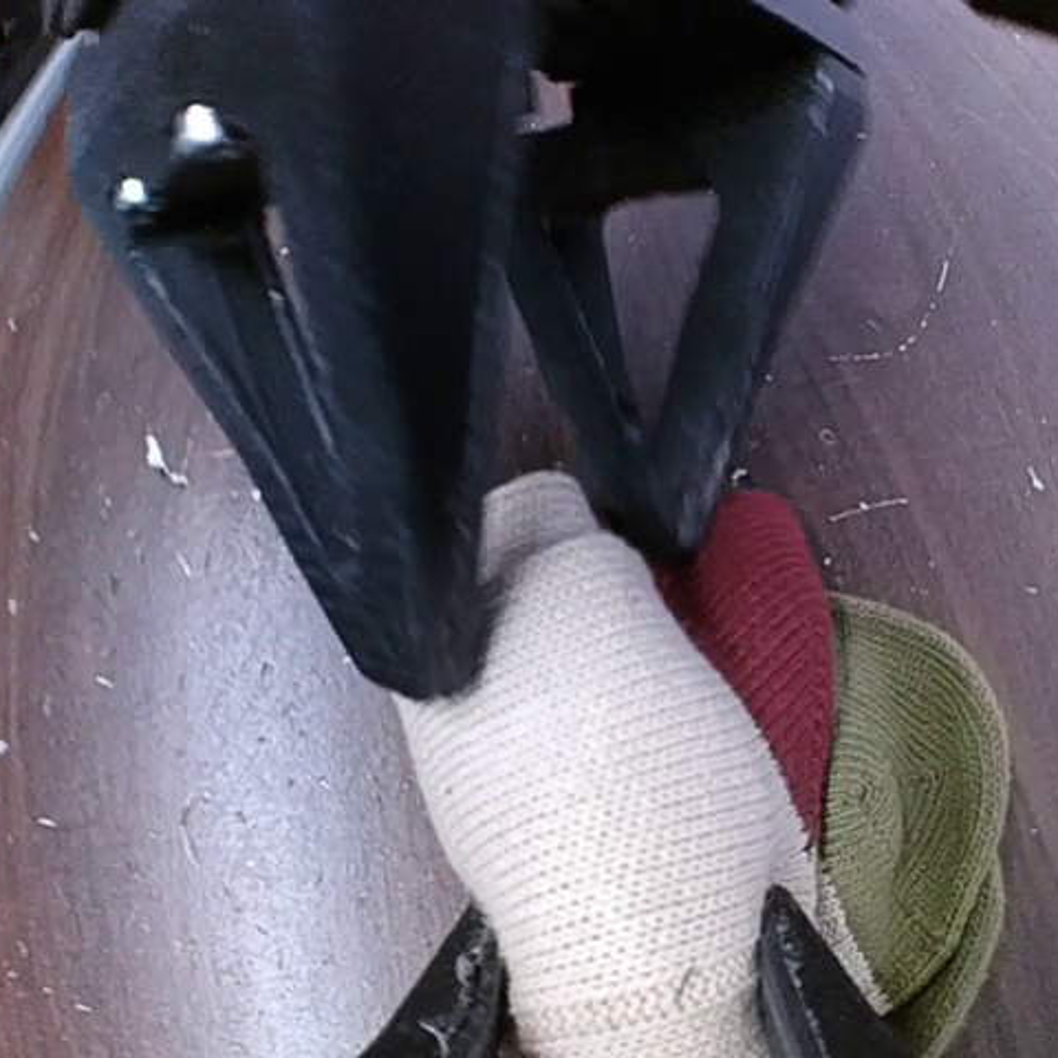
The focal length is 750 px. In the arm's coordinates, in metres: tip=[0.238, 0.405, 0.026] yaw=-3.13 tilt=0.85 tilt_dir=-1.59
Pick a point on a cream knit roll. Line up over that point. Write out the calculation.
Cream knit roll: pixel (618, 825)
Going straight down, the gripper lands at: (632, 926)
Error right in the image ≈ -0.003 m
Error up in the image ≈ 0.013 m
Image right, in the arm's axes = (cos(yaw), sin(yaw)) = (cos(-3.13), sin(-3.13)) = (-1.000, -0.012)
Image up, in the arm's axes = (-sin(yaw), cos(yaw)) = (0.012, -1.000)
Move = error right × image right + error up × image up = -0.003 × (-1.000, -0.012) + 0.013 × (0.012, -1.000) = (0.003, -0.013) m
Goal = tip + move = (0.238, 0.405) + (0.003, -0.013) = (0.241, 0.392) m
Distance to move = √(0.003² + (-0.013)²) = 0.013 m
Lined up before moving (within 0.02 m)? 0.013 < 0.02, so yes
